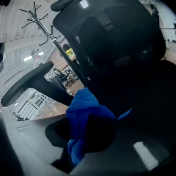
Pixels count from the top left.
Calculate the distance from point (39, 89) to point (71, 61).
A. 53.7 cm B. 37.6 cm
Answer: B. 37.6 cm
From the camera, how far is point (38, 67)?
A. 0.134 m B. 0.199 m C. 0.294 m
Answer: A. 0.134 m
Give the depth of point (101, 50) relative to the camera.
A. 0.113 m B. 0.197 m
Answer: B. 0.197 m
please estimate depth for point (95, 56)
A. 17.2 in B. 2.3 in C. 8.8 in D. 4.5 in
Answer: C. 8.8 in
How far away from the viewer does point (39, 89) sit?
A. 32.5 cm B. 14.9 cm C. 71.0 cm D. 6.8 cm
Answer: B. 14.9 cm
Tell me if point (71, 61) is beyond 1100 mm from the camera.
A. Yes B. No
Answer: B. No
